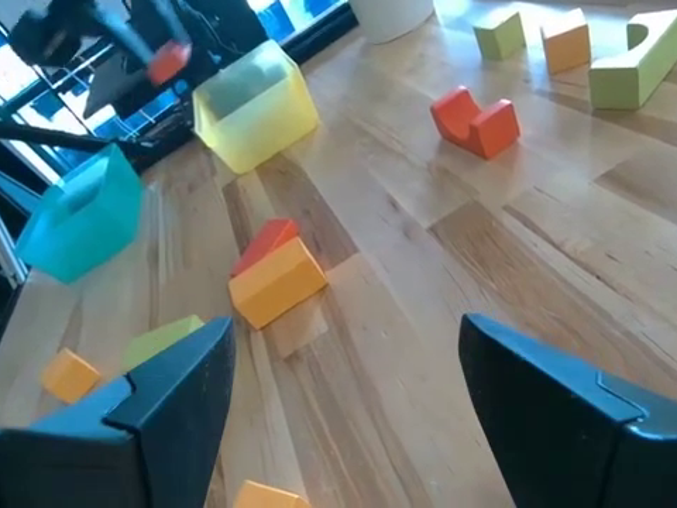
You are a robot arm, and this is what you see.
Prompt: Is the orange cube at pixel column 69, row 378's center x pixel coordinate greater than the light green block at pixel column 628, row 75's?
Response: no

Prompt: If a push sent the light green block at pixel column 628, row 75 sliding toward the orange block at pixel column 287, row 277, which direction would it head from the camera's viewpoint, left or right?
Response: left

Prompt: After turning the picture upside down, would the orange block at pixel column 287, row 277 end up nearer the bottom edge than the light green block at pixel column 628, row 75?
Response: no

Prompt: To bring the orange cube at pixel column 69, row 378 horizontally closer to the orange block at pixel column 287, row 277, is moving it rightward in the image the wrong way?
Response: no

